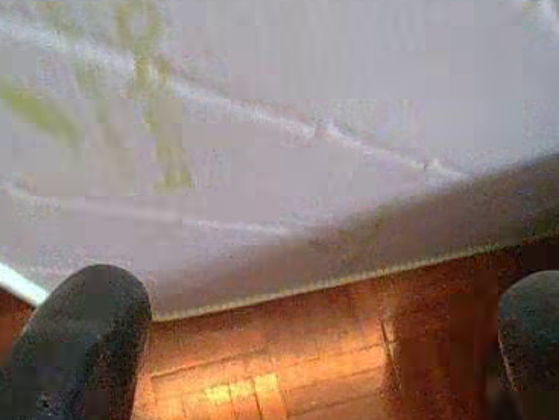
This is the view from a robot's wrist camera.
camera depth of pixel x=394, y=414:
61.4 centimeters
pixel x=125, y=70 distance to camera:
21.4 centimeters
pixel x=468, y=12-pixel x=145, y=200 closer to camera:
pixel x=468, y=12
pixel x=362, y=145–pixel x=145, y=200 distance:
11.4 centimeters
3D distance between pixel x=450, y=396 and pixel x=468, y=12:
48.7 centimeters
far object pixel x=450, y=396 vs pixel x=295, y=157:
pixel x=450, y=396
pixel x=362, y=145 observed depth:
31.6 centimeters
